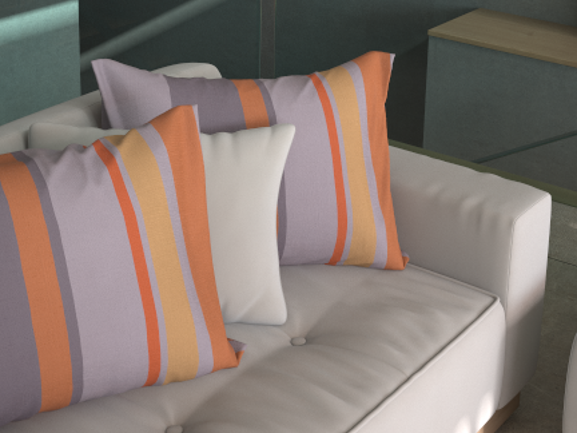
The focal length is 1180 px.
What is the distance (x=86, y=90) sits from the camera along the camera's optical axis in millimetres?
3834

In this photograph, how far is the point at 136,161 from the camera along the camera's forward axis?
2.21 m

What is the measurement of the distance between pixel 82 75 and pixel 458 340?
1.81 meters

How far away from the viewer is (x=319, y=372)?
7.63 ft

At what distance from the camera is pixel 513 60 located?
12.8ft

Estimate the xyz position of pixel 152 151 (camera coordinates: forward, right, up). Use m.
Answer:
(2.23, -0.25, 0.12)

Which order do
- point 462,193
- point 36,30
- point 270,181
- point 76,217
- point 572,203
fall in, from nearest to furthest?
point 76,217, point 270,181, point 462,193, point 36,30, point 572,203

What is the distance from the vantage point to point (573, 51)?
12.3 ft

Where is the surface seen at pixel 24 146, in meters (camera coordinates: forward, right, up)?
(2.43, -0.53, 0.14)

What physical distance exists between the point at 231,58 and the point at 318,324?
6.76 feet

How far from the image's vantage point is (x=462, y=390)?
251 centimetres

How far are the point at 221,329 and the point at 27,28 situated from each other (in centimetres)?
161

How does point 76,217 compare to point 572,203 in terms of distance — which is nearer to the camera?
point 76,217

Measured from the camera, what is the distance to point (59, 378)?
212 centimetres

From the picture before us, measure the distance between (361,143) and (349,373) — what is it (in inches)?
21.3

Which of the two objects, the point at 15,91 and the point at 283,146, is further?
the point at 15,91

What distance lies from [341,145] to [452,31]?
1.56m

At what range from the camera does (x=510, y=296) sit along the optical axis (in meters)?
2.64

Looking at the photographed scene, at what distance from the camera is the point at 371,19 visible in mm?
4197

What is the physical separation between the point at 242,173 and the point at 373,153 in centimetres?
36

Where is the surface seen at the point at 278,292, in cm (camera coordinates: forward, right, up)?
(250, -2, -15)

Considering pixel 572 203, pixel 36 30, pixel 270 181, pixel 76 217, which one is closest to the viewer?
pixel 76 217

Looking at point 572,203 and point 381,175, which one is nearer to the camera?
point 381,175
